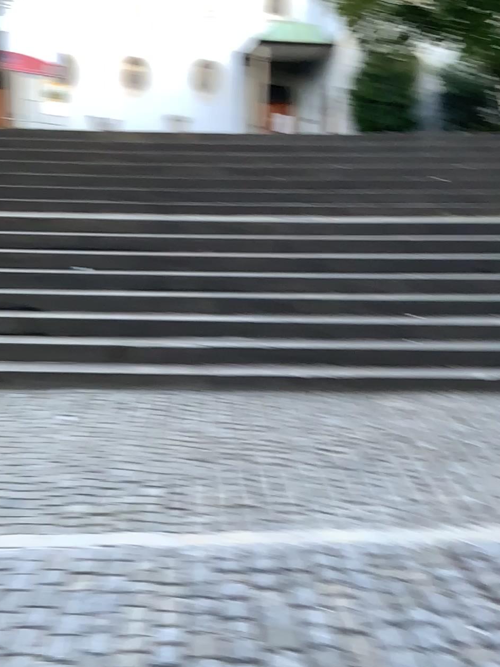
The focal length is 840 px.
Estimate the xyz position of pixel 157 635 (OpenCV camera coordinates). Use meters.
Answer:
(-0.29, 0.96, 2.62)

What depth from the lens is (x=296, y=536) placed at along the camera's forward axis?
352 centimetres

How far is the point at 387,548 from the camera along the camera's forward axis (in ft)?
11.2

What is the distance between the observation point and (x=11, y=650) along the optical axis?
8.18 ft

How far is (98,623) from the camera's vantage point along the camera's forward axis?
2.70 metres

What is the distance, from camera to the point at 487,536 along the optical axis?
3.56 meters

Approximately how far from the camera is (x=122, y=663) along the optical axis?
2441 mm

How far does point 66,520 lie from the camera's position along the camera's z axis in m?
3.67

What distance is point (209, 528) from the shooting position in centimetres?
361

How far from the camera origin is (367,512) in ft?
12.6
